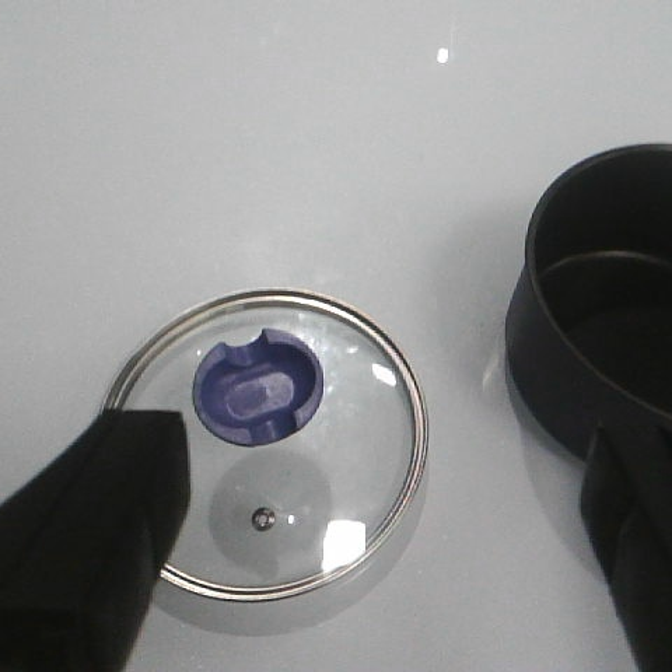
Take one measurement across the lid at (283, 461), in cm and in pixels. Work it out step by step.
True size ≈ 17.3 cm
Edge pixels: (228, 297), (325, 583)
Size in pixels = sqrt((325 - 228)^2 + (583 - 297)^2) = 302 px
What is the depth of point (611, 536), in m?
0.096
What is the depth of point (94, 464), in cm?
9.0
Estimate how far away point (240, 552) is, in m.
0.337
